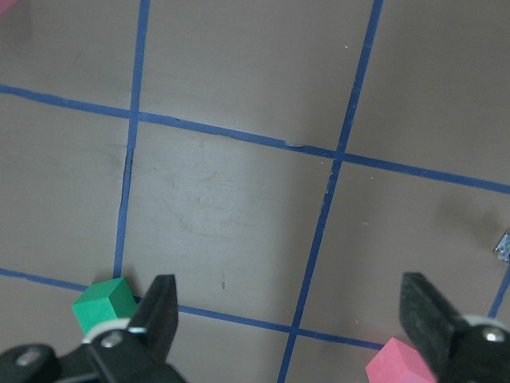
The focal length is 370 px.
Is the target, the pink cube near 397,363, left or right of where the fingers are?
right

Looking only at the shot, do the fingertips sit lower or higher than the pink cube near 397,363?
higher

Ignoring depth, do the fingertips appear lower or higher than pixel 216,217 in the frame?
lower

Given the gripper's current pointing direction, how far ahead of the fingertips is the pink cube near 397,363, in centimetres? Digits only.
25.2

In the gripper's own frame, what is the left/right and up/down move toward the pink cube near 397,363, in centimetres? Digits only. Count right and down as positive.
14.7, 22.6

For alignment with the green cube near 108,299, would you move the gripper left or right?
left

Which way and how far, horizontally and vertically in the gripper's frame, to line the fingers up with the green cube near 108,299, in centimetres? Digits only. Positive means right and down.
-19.6, 14.4

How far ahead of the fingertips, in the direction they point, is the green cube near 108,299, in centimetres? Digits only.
24.8

